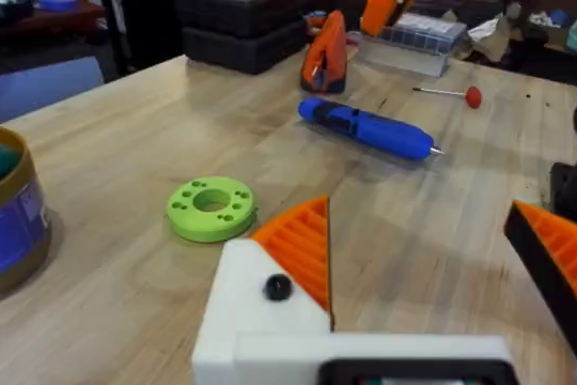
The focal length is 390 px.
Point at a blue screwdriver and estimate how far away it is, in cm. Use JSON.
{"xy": [369, 126], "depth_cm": 53.3}
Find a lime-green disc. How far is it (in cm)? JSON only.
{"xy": [211, 206], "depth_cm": 42.4}
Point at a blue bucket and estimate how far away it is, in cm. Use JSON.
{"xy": [10, 231], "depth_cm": 29.5}
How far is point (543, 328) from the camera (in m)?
0.338
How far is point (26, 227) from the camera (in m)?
0.309
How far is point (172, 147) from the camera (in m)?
0.515
